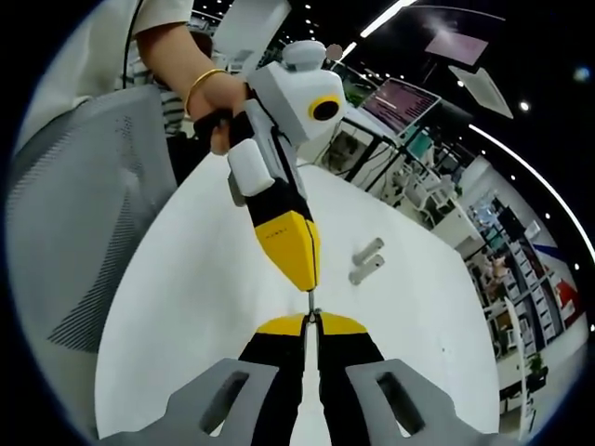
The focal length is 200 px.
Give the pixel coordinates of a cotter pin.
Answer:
(311,308)

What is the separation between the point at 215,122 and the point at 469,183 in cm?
646.4

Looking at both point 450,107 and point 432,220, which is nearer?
point 450,107

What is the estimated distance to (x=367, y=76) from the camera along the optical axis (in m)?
3.924

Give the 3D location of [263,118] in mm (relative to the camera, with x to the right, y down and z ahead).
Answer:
(-31, -77, 122)

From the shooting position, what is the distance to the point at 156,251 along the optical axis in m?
0.185

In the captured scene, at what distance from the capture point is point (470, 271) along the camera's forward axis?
2.945 metres

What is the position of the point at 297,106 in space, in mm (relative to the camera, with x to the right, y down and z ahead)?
(-7, -90, 127)

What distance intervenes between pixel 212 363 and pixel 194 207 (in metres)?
0.211

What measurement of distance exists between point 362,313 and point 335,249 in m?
0.124

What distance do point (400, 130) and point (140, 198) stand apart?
0.700m

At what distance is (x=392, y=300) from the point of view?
0.339 meters

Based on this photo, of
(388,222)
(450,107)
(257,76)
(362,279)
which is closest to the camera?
(257,76)

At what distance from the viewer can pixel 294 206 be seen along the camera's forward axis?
0.374 feet

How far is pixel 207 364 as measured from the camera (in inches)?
5.57

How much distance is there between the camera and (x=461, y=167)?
4327mm

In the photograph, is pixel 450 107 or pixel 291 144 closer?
pixel 291 144

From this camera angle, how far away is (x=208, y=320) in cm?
17.4
